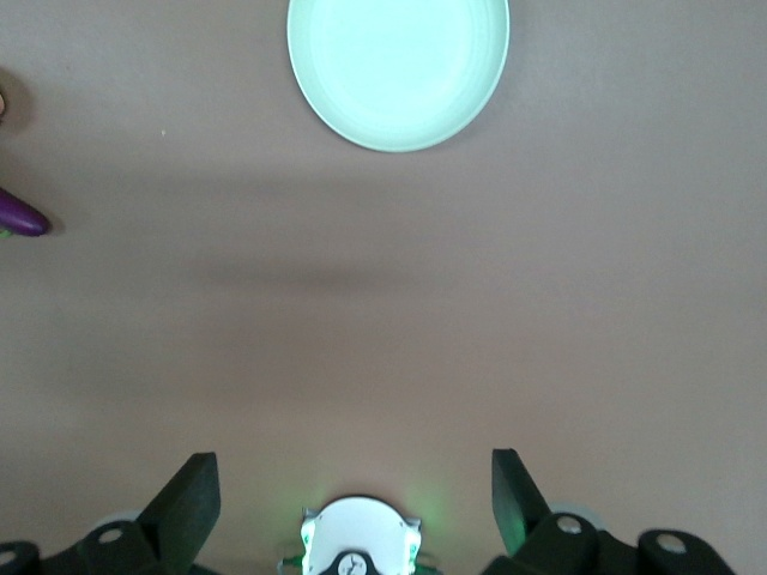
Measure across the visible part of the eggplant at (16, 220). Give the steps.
Physical span: about 3.8 cm
Edge pixels: (10, 231), (27, 205)
Span in the image = sqrt((27 - 10)^2 + (231 - 205)^2) = 31 px
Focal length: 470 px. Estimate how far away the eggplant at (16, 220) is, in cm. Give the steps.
Depth = focal length * physical span / span in the image = 470 * 3.8 / 31 = 57.6 cm
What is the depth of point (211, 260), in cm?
59.0
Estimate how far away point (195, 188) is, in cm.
55.9
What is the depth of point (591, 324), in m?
0.588
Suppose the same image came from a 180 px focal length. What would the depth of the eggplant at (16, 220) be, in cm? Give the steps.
Depth = focal length * physical span / span in the image = 180 * 3.8 / 31 = 22.1 cm
